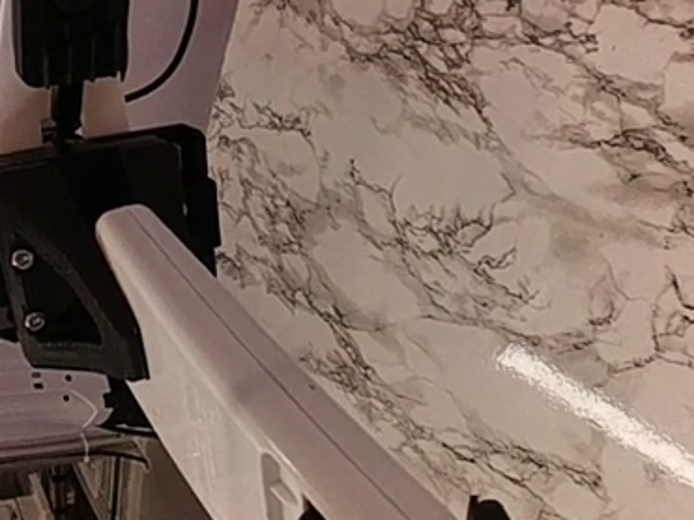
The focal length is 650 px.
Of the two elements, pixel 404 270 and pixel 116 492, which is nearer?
pixel 404 270

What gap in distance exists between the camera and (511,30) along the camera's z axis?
0.39 meters

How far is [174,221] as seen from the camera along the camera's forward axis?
0.20m

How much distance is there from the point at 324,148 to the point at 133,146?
351 mm

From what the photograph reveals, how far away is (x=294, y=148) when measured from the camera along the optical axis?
1.871 feet

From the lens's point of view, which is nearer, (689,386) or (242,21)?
(689,386)

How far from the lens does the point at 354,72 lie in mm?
507

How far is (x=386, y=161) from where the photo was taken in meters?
0.48

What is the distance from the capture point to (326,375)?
0.54 meters

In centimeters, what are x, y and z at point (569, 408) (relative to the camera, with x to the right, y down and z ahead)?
(13.3, 9.1, 36.7)

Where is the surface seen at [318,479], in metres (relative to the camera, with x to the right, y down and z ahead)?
(-0.004, 0.031, 0.089)

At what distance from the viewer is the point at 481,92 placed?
412mm

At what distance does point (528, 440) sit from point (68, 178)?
31.8 cm

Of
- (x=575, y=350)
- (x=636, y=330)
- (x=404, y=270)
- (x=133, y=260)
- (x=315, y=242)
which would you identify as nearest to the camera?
(x=133, y=260)

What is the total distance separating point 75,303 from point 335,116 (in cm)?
37.2

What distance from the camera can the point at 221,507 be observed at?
0.13 metres

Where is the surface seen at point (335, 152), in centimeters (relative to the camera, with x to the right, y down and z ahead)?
(-0.9, -8.8, 52.7)

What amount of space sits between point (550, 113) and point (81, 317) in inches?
11.68

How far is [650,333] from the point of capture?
12.90 inches

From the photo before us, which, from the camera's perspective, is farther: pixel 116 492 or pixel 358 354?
pixel 116 492

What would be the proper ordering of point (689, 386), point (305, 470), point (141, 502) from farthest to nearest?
point (141, 502), point (689, 386), point (305, 470)

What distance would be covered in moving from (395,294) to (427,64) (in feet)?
0.56

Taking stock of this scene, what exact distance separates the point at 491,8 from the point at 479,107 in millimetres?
68
